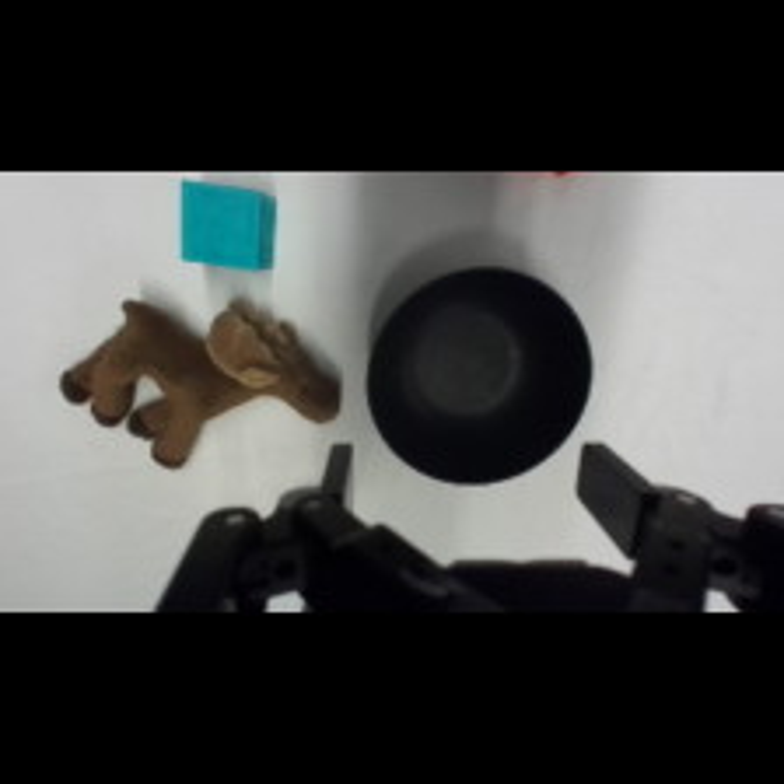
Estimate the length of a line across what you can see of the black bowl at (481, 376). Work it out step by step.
Real size ≈ 17.9 cm
Edges: (400, 456), (559, 298)
Apparent size = √((559 - 400)² + (456 - 298)²) = 224 px
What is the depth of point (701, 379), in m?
0.397
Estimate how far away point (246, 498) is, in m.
0.424
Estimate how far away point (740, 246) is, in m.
0.363
